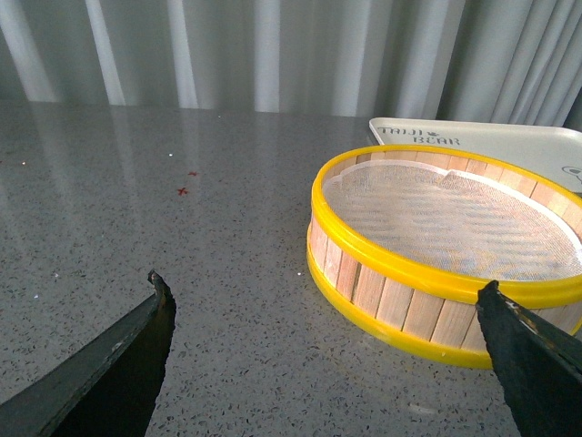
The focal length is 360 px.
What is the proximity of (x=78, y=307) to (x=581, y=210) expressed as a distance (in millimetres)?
387

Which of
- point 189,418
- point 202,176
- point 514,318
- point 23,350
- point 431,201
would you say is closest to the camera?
point 514,318

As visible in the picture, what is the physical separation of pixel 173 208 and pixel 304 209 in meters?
0.137

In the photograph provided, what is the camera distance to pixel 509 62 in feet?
2.087

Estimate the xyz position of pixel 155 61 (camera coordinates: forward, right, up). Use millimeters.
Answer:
(672, -251, 303)

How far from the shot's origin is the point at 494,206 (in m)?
0.347

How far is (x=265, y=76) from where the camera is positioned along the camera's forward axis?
66.7cm

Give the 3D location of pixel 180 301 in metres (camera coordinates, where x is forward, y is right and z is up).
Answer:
(0.263, -0.080, -0.056)

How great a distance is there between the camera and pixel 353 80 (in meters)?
0.664

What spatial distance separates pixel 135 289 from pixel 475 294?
0.230 meters

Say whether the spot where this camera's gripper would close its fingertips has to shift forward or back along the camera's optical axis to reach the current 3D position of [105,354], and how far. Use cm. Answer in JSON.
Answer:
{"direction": "back", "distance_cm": 3.1}

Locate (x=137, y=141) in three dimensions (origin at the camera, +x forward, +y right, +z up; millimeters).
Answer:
(547, -232, 125)

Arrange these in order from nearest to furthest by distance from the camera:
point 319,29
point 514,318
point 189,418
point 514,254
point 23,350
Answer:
1. point 514,318
2. point 189,418
3. point 23,350
4. point 514,254
5. point 319,29

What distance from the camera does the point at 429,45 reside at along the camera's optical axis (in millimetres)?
621

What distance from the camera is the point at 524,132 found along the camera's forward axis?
679 millimetres

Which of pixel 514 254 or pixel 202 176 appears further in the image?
pixel 202 176

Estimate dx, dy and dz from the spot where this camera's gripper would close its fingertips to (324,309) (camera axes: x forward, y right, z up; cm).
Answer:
(16.2, 1.5, -4.1)

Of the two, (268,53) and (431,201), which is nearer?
(431,201)

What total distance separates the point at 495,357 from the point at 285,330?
0.552 ft

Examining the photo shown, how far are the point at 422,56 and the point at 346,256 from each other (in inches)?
21.51

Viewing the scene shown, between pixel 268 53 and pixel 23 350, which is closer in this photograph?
pixel 23 350

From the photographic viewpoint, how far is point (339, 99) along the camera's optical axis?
27.33 inches

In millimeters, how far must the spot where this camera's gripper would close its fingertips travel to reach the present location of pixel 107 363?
55

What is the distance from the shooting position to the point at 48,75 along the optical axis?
2.210 ft

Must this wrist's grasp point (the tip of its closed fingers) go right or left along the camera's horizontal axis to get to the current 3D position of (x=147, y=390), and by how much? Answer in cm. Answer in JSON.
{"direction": "left", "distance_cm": 4.2}

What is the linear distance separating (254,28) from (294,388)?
1.992ft

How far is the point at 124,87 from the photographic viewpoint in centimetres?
67.4
